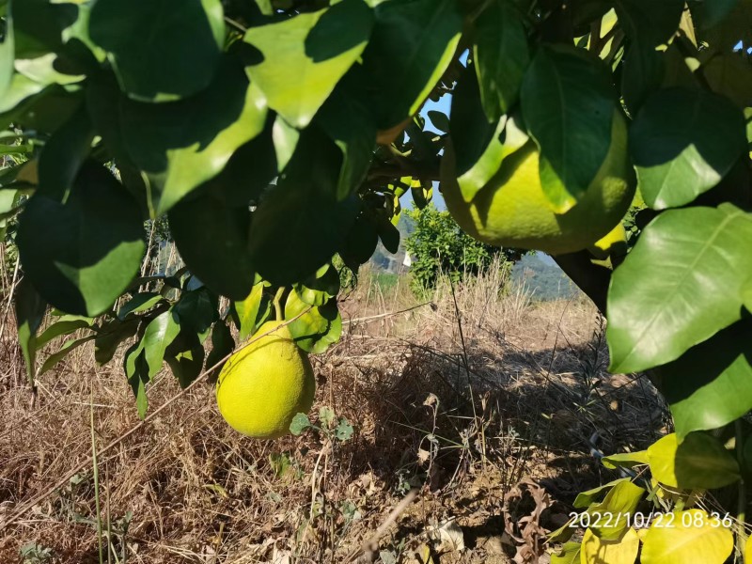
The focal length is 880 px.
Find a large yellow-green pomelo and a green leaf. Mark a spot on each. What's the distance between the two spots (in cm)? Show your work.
Large yellow-green pomelo: pixel (531, 209), depth ≈ 66.1 cm
Green leaf: pixel (568, 119), depth ≈ 62.8 cm
Difference across the image ≈ 6.4 cm
Depth difference = 66.1 - 62.8 = 3.3 cm
Total distance = √(difference across the image² + depth difference²) = √(6.4² + 3.3²) = 7.2 cm
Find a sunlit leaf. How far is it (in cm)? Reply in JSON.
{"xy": [692, 462], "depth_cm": 92.8}
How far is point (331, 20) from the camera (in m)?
0.585
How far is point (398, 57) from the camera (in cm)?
60.8
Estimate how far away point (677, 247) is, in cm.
65.6
